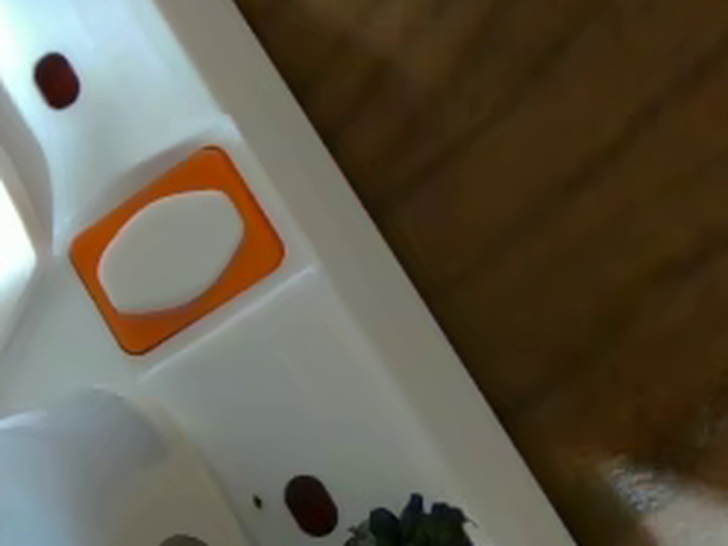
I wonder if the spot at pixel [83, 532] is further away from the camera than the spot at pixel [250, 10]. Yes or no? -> No.
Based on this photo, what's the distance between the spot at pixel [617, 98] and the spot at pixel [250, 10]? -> About 48mm.
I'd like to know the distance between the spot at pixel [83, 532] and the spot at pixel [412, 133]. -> 60mm or so.
